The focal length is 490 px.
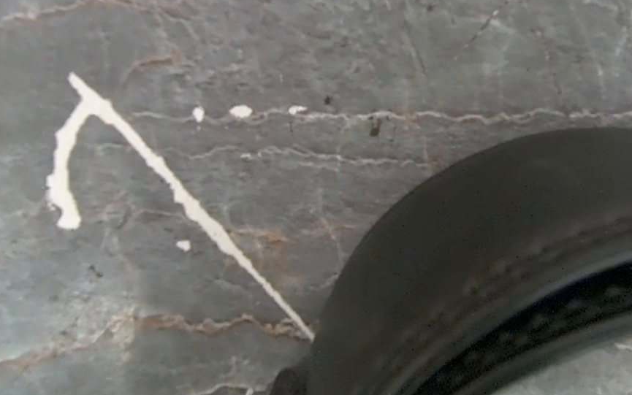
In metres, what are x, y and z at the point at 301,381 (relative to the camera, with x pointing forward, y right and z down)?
(0.091, -0.002, 0.030)

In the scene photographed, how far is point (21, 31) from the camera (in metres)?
0.077

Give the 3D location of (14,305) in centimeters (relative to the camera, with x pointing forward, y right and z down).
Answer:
(8.9, -5.1, 1.7)

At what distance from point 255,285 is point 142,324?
21 millimetres

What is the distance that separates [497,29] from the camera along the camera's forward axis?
0.270 feet

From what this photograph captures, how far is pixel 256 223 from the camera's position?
0.088 m

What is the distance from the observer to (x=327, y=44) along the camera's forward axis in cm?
8.1

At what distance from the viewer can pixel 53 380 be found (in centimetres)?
9.3

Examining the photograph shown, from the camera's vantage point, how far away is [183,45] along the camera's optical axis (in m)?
0.079

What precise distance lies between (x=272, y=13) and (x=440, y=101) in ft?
0.106

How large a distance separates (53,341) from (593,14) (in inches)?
4.30

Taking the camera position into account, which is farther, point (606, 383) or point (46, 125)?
point (606, 383)

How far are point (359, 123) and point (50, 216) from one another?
54 mm

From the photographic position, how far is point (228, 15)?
0.079 meters

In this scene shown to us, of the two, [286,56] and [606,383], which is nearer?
[286,56]

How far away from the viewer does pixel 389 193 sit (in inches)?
3.49

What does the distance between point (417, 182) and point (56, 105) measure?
0.204ft

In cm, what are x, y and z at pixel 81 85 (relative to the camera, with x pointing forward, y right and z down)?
(8.0, -3.8, -1.7)

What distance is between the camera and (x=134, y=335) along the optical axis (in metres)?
0.092

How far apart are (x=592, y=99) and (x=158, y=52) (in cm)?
7.7
